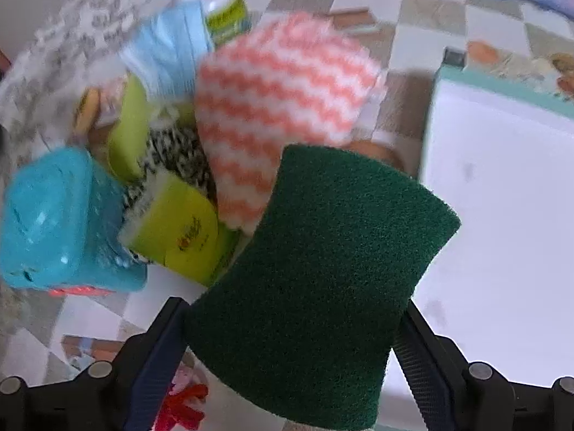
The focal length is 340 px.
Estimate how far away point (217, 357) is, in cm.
10.6
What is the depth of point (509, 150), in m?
0.199
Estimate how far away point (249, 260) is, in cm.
11.3
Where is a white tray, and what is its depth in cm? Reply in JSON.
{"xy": [555, 264], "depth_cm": 16.6}
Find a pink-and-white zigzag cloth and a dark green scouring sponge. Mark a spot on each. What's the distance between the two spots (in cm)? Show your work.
Pink-and-white zigzag cloth: at (280, 89), depth ≈ 18.3 cm
Dark green scouring sponge: at (324, 264), depth ≈ 10.7 cm
Difference in the image plane ≈ 8.8 cm
Depth difference = 18.3 - 10.7 = 7.6 cm
Total distance = √(difference in the image plane² + depth difference²) = √(8.8² + 7.6²) = 11.6 cm
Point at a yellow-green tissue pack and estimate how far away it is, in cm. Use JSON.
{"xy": [187, 231], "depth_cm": 18.0}
